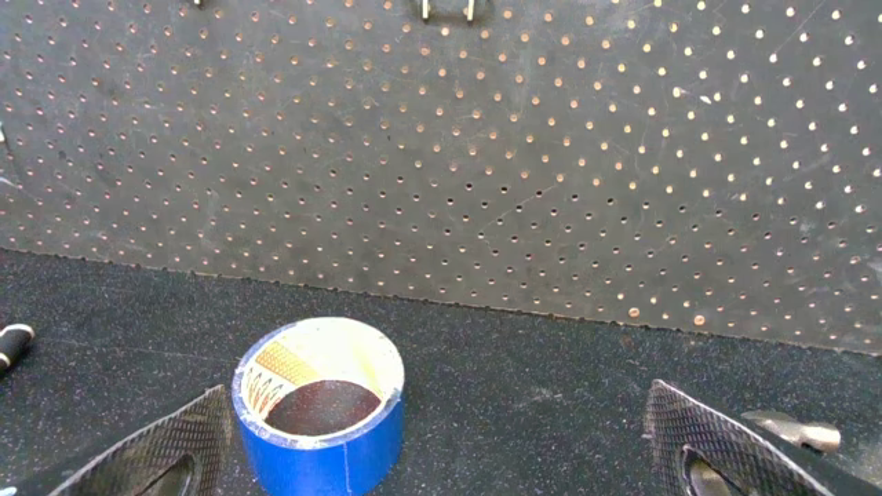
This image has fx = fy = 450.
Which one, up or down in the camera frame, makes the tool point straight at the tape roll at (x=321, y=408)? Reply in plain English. Down, in the image.
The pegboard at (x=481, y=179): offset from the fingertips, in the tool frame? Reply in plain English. The gripper should go 27 mm to the right, 36 mm down and 244 mm forward.
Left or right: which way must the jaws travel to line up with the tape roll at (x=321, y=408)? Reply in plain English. Should be left.
